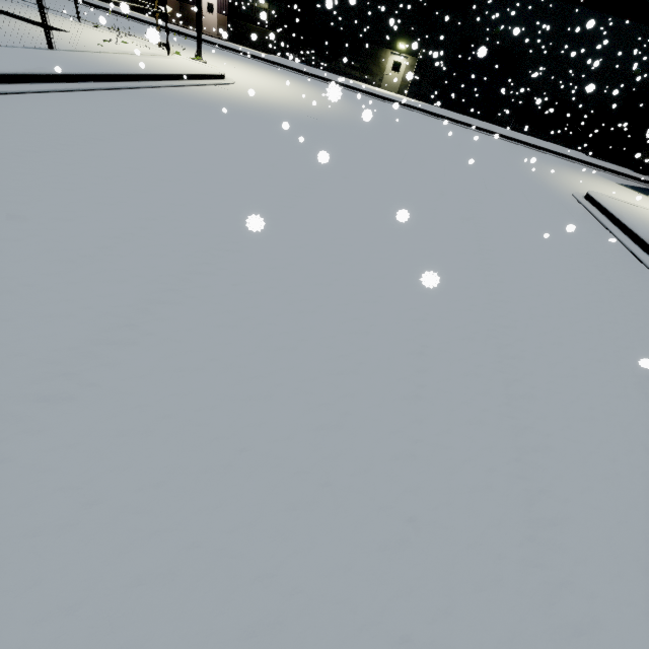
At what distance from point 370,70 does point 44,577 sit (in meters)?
34.5

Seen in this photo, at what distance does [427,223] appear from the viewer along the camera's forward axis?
6711 millimetres

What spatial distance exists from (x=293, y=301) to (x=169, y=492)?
2.26 meters

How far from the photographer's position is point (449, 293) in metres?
4.77

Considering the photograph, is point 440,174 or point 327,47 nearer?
point 440,174

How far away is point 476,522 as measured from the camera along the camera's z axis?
2.35 m

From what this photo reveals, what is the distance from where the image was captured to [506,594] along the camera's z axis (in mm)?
2066

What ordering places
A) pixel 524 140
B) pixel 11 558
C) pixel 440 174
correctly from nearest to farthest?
pixel 11 558 → pixel 440 174 → pixel 524 140

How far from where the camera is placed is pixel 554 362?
4.07m

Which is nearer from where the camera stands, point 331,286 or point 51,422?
point 51,422

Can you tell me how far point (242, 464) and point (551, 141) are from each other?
34786 mm

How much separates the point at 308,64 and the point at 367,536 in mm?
35257

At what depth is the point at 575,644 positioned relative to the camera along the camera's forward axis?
1.96 meters

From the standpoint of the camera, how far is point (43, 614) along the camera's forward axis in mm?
1558

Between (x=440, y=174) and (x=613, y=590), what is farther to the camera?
(x=440, y=174)

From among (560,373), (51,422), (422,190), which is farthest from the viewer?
(422,190)

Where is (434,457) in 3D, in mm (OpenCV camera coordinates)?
(906, 1098, 2672)

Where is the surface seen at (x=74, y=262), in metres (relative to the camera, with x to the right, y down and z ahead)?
(-2.65, -0.66, 3.44)

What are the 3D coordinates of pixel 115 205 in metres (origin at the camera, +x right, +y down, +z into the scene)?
(-2.87, -1.63, 4.45)

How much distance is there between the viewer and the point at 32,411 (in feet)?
7.32

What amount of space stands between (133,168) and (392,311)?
4955mm

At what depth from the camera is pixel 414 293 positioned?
14.9 feet

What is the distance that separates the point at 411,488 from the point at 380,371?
1.12m
